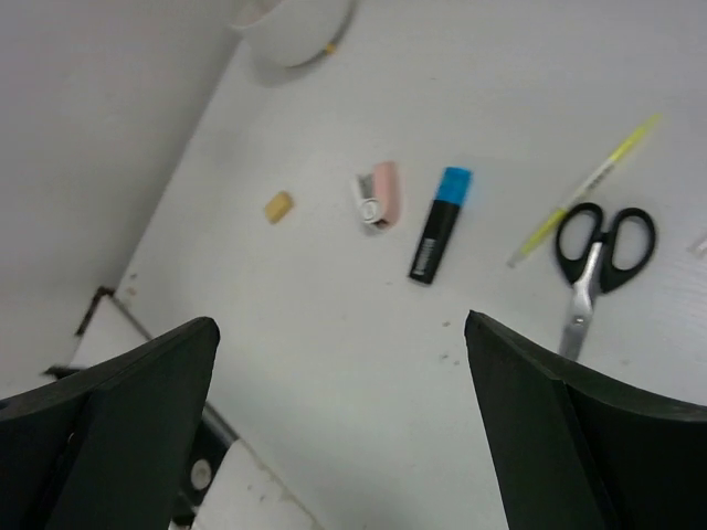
Q: In the left-right direction, how far is the blue-capped marker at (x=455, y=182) from the fingers? No need to be exact.
A: Right by 4 inches.
Q: What is the fingertip distance to the scissors? No need to be exact.
A: Around 9 inches.
Q: What is the fingertip distance to the tan eraser? No need to be exact.
A: Around 15 inches.
Q: Let me know the depth of the blue-capped marker. No need to be exact.
A: Around 15 inches.
